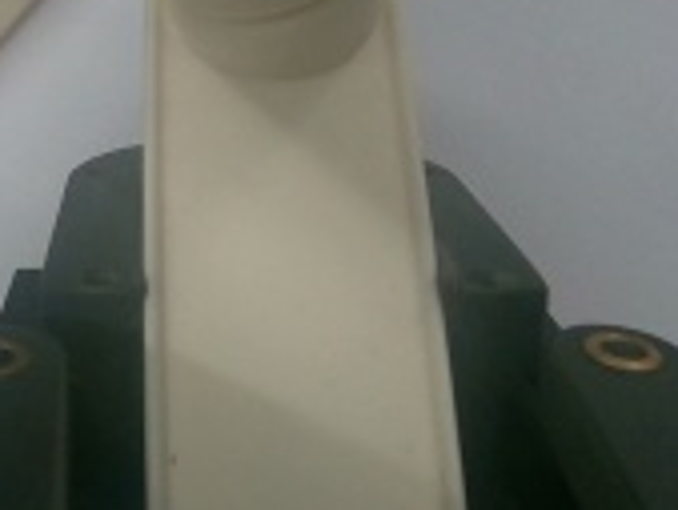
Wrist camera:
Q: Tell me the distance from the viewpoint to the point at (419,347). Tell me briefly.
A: The range from the camera to the point at (419,347) is 3.2 inches.
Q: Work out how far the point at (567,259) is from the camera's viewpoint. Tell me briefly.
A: The distance between the lens and the point at (567,259) is 6.5 inches.
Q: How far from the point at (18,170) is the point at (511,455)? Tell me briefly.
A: Taking depth into account, the point at (511,455) and the point at (18,170) are 5.6 inches apart.
